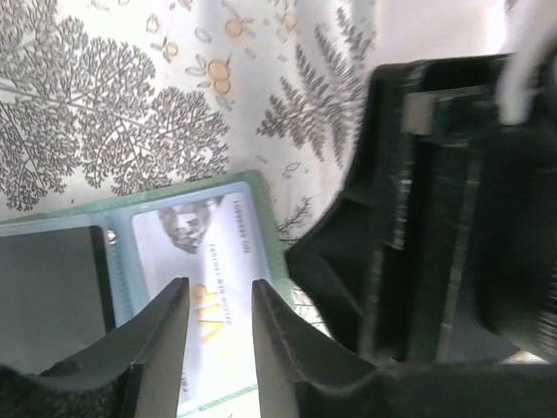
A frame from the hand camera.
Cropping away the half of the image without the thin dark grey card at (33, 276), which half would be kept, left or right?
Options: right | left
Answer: left
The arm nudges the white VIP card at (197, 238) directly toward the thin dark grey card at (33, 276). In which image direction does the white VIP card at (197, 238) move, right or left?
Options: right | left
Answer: left
